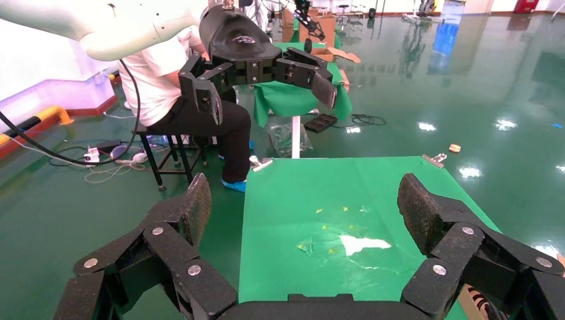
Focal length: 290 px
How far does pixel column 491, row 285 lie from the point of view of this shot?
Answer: approx. 3.7in
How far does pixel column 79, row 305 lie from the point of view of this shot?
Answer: approx. 2.8in
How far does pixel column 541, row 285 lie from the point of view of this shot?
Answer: approx. 3.1in
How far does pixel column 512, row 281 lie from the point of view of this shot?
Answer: approx. 3.5in
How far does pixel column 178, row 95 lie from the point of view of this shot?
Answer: approx. 41.0in
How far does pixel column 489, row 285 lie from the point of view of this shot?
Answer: approx. 3.7in
